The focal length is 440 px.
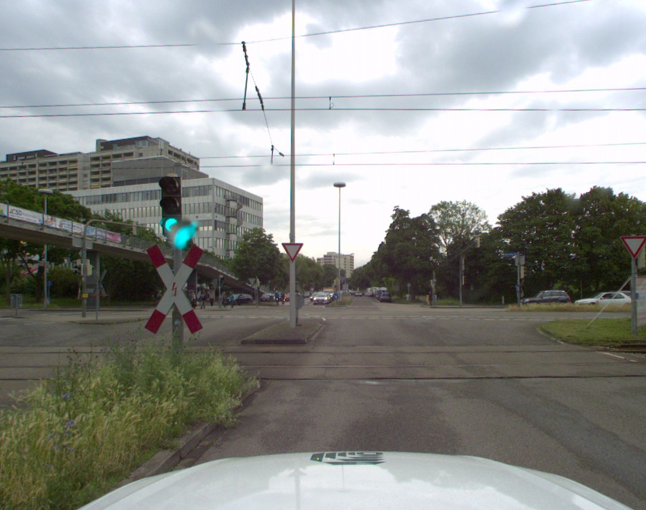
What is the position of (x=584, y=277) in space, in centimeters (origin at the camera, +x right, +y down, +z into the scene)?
(3173, 267, 5212)

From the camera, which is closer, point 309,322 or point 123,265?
point 309,322

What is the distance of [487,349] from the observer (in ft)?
37.4

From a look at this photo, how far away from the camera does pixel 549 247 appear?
163 feet

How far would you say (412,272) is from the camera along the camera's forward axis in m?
67.6

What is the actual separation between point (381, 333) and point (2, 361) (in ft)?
35.1

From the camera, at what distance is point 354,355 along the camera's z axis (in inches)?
419

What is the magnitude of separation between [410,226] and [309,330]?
5349cm

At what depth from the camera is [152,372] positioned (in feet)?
19.3

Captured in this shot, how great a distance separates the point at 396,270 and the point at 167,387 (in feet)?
218

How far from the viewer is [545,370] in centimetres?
832

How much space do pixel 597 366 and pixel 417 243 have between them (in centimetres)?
5684

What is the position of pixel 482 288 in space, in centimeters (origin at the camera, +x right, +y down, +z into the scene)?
(2187, 454, 5907)

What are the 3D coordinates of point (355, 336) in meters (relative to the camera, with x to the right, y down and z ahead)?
(1.14, 2.69, 14.59)

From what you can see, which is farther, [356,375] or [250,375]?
[356,375]

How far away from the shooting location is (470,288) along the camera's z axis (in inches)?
2368

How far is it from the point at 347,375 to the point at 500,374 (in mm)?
2839

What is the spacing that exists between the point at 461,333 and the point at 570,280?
45.3 meters

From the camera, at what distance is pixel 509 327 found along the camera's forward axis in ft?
55.4

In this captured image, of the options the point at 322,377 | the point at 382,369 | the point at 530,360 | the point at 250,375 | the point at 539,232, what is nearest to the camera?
the point at 250,375

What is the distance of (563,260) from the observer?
1908 inches

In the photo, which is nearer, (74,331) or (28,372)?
(28,372)

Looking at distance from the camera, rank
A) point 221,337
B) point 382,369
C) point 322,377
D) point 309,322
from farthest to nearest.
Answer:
point 309,322 > point 221,337 > point 382,369 > point 322,377
